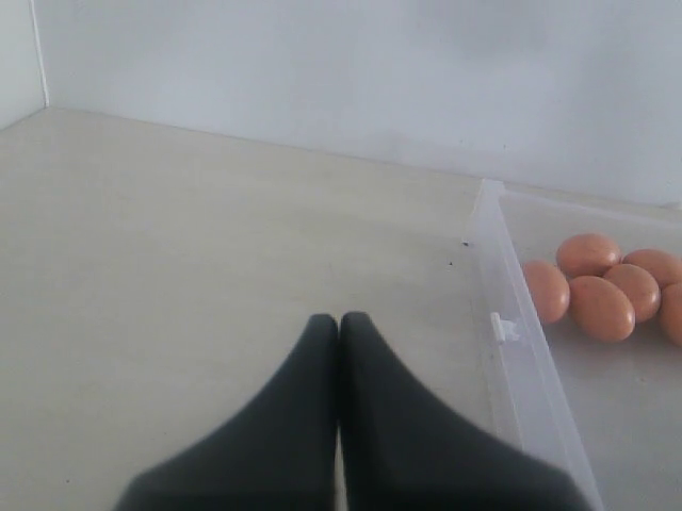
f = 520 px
1. What distance lies between the egg near (x=602, y=311) and the tips of the gripper, in m? Number only.
0.210
2. Would the box near (x=593, y=407) remain out ahead of the end effector after it moves 0.3 m forward? Return a boolean.
False
3. The gripper should point straight at the box near (x=593, y=407). How far must it move in each in-plane direction, in m? Number only. Use signs: + is left and up.
-0.120, -0.095
